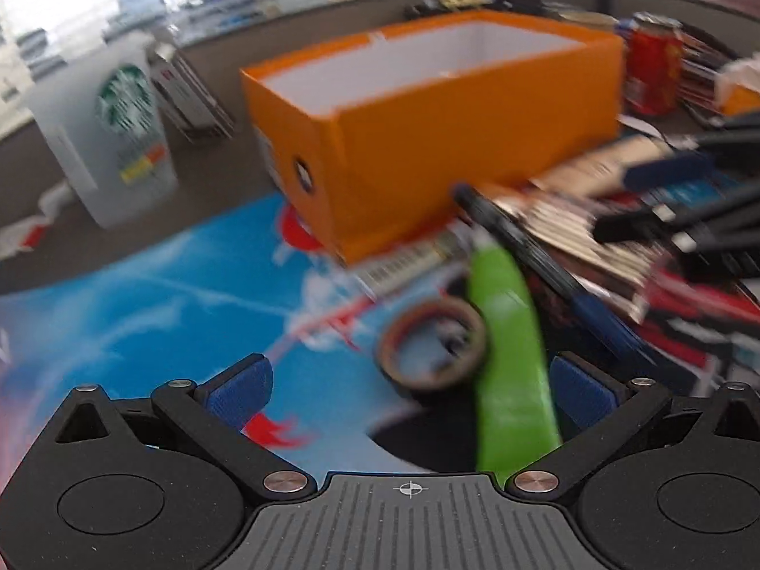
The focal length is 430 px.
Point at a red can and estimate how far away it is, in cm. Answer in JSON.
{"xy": [655, 42], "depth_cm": 36.4}
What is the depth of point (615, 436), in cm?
7.0
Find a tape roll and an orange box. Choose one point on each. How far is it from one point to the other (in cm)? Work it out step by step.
Tape roll: at (467, 360), depth ≈ 19.1 cm
Orange box: at (368, 125), depth ≈ 23.2 cm
Gap in the image plane ≈ 13.1 cm
Depth gap = 23.2 − 19.1 = 4.1 cm
Total distance = √(gap in the image plane² + depth gap²) = √(13.1² + 4.1²) = 13.7 cm
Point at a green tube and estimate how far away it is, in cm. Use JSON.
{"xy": [518, 429], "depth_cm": 16.7}
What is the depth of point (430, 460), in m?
0.17
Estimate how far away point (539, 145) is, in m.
0.32
